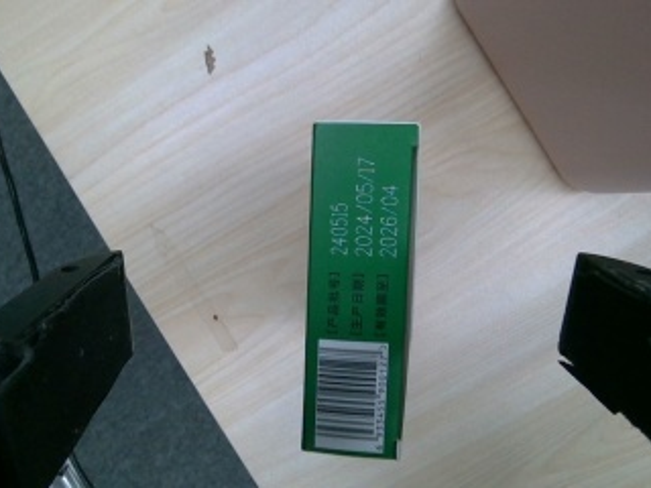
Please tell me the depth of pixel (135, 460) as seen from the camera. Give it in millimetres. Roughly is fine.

949

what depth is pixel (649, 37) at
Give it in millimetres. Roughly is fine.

146

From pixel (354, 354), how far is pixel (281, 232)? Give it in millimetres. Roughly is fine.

149

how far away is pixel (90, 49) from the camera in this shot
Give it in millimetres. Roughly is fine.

256

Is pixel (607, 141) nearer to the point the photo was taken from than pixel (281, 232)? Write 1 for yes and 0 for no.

1

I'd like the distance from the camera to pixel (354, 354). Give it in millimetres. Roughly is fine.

122

